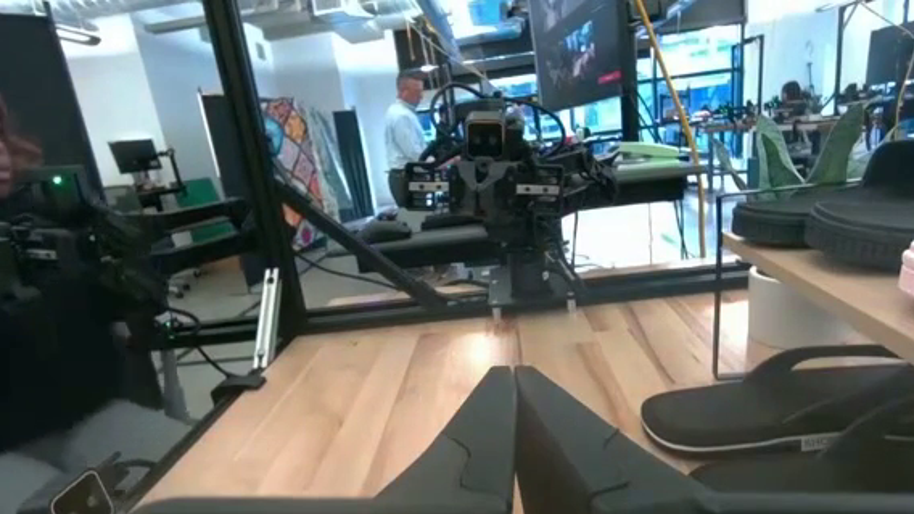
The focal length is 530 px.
How far laterally do the gripper fingers have to travel to be aligned with the black slide at pixel column 789, row 408? Roughly 0.239 m to the right.
To aim the TCP right at the black slide at pixel column 789, row 408, is that up or down in the image? Down.
